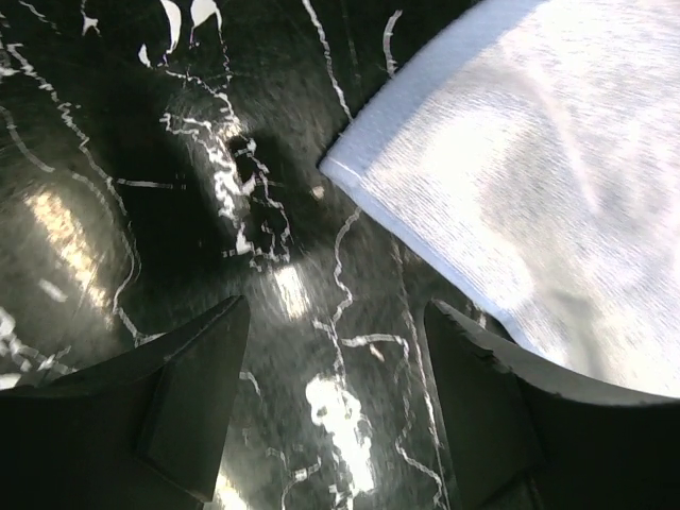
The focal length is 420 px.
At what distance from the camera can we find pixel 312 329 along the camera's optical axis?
190 millimetres

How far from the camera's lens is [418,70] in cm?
16.3

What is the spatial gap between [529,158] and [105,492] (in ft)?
0.594

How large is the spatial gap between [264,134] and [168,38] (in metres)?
0.042

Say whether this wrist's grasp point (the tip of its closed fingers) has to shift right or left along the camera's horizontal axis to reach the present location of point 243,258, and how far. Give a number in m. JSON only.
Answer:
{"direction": "left", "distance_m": 0.037}

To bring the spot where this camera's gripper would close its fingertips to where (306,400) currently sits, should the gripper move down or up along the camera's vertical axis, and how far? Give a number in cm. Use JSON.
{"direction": "down", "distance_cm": 5.0}

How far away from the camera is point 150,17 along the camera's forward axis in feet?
0.422

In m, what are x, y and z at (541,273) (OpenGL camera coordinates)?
(0.098, -0.007, -0.203)

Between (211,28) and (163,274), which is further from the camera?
(163,274)

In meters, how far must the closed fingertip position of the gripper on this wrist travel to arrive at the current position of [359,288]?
0.045

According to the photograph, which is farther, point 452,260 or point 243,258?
point 452,260

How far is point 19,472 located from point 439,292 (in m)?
0.186

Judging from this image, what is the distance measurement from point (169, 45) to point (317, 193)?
7.3cm

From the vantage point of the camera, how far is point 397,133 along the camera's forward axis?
0.539ft

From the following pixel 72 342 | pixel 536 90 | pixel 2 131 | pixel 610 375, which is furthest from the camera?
pixel 610 375

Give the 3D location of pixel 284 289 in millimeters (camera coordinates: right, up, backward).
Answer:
(-25, -13, -178)

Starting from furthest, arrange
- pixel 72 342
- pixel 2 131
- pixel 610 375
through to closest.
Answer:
pixel 610 375 → pixel 72 342 → pixel 2 131

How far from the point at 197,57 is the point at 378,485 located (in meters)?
0.238

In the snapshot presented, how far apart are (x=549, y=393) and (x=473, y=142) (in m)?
0.134

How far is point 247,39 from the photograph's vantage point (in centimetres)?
14.1

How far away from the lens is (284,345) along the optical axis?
187mm

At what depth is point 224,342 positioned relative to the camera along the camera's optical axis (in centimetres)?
12.1

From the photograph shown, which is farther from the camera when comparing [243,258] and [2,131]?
[243,258]

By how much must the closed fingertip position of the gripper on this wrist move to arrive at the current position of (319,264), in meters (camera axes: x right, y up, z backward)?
(-0.008, 0.017, -0.031)

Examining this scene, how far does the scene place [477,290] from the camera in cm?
21.1

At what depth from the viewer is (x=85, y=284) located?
0.481ft

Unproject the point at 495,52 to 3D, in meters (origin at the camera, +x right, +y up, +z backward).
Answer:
(0.065, 0.086, -0.172)
